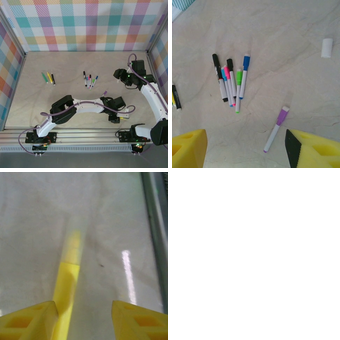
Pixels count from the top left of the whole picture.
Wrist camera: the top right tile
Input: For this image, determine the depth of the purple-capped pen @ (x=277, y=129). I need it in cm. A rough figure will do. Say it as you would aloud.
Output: twenty-nine centimetres
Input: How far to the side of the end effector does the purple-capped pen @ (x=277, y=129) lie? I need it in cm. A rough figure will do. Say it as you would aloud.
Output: right: seven centimetres
